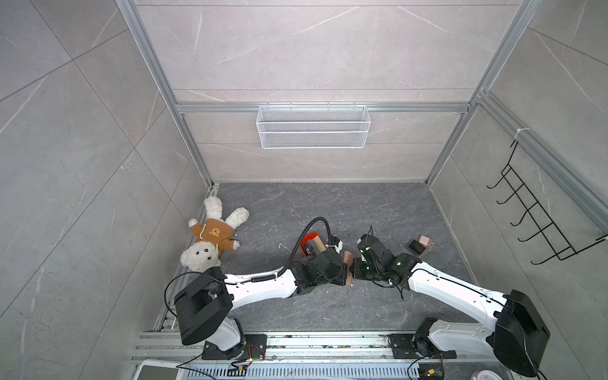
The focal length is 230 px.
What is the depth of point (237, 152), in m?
1.118
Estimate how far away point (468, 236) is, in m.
0.984
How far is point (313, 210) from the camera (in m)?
1.116
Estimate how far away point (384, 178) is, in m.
1.269
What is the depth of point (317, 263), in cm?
62.4
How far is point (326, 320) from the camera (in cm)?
80.3
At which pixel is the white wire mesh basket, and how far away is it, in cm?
(346, 134), 100.5 cm
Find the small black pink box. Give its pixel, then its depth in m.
(417, 247), 0.960 m
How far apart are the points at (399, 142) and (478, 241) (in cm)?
54.0
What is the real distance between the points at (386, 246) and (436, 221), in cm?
29.4
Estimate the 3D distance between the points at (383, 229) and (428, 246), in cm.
19.6
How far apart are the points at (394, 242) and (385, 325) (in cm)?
34.4
